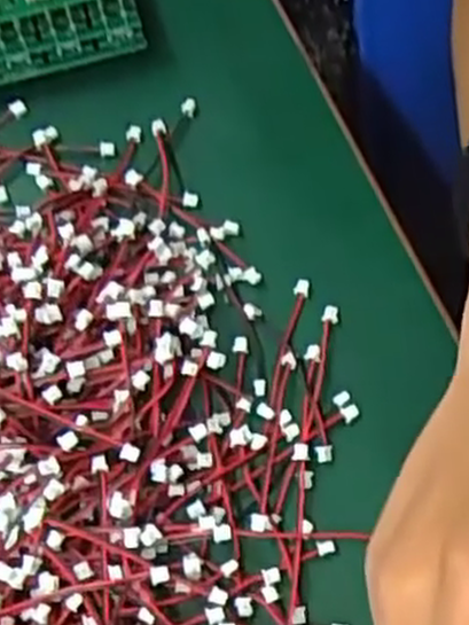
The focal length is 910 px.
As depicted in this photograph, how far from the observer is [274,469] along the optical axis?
263 mm

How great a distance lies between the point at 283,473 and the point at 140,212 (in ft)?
0.330

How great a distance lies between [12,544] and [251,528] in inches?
2.58

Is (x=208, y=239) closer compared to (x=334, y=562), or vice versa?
(x=334, y=562)

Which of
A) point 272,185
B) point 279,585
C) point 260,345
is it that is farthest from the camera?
point 272,185

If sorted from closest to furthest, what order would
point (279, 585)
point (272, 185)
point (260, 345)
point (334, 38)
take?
1. point (279, 585)
2. point (260, 345)
3. point (272, 185)
4. point (334, 38)

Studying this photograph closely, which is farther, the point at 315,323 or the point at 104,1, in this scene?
the point at 104,1

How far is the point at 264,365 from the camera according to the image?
27.8cm

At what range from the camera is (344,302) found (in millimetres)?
287

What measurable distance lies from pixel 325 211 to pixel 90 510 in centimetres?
12.4

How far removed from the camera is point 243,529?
254 millimetres

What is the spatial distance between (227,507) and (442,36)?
384 mm

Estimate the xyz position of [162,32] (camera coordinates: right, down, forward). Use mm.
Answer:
(-25, -100, 341)

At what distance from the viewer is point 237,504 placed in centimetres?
25.9

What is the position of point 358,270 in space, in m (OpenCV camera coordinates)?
(0.040, -0.013, 0.293)

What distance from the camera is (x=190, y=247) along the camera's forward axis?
0.298m

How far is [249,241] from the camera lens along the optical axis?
300 mm

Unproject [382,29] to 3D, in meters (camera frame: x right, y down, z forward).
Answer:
(0.087, -0.164, 0.544)

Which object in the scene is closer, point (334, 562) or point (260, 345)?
point (334, 562)

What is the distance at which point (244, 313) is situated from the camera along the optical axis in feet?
0.937

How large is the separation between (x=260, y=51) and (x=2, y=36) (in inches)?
3.53

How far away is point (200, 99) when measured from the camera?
1.073 ft
